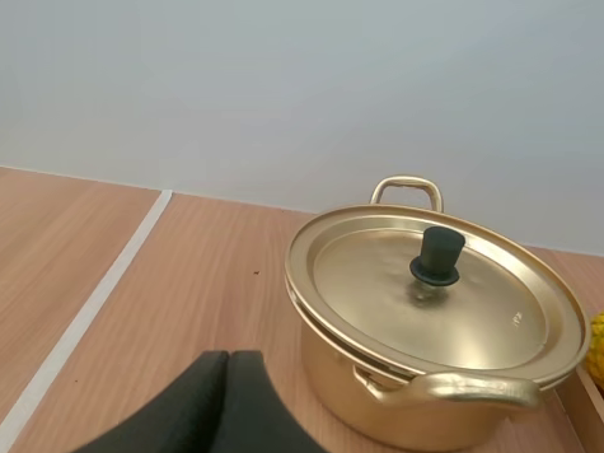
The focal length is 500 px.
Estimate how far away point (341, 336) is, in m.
0.234
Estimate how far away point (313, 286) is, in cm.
26.6
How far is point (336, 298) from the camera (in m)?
0.265
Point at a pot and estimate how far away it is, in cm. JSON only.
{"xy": [440, 330], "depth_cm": 24.7}
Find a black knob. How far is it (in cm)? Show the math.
Pixel: (435, 266)
Opposite edges: (432, 284), (442, 226)
Apparent size = √((442 − 432)² + (284 − 226)²) = 59 px
Real size ≈ 3.3 cm
Distance = focal length × real size / apparent size = 500 × 3.3 / 59 = 28.0 cm
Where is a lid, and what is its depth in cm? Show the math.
Pixel: (466, 299)
Opposite edges: (287, 278), (579, 307)
Apparent size = √((579 − 287)² + (307 − 278)²) = 293 px
Real size ≈ 16.7 cm
Distance = focal length × real size / apparent size = 500 × 16.7 / 293 = 28.5 cm
